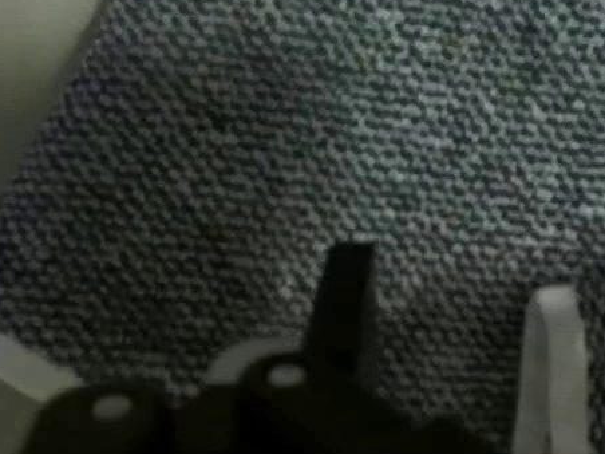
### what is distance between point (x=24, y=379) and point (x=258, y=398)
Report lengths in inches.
4

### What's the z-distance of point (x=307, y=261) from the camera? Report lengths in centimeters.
21

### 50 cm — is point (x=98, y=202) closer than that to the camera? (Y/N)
Y

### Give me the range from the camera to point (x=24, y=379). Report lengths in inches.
8

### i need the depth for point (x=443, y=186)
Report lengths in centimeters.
21

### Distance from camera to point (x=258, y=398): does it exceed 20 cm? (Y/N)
N

